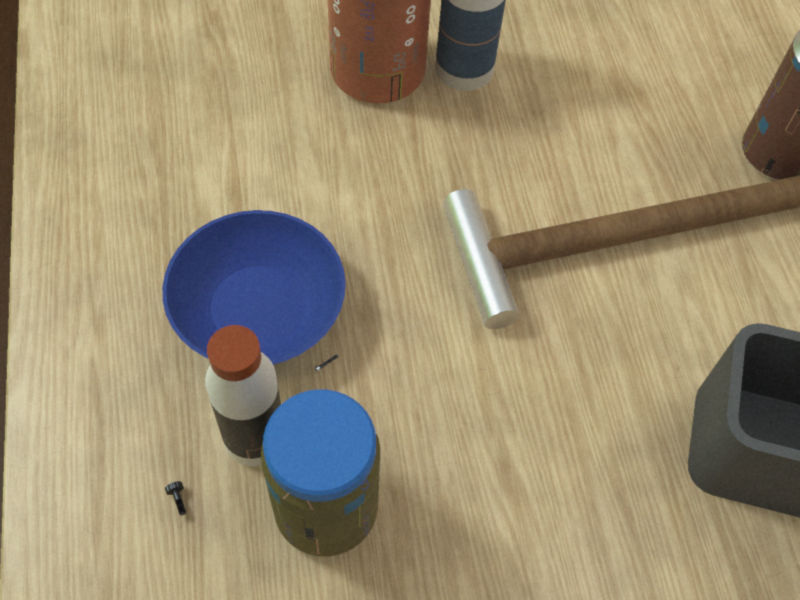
What depth would a depth sensor at the camera report for the hammer seen at (591, 235)?
=> 75.4 cm
Can you tell how far the bottle seen at (241, 391) is from the camera?
=> 58.6 cm
the depth at the point at (220, 369)?
=> 56.5 cm
What is the distance between the camera and the jar seen at (322, 471)?
=> 55.2 cm
How far back from the lens is the bowl seen at (255, 283)?
=> 74.6 cm
So which is further, the point at (702, 140) or the point at (281, 434)?
=> the point at (702, 140)
